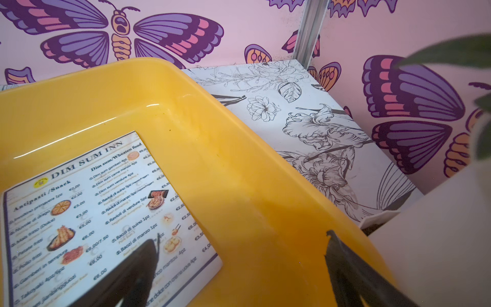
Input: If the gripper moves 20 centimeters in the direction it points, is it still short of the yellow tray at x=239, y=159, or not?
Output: no
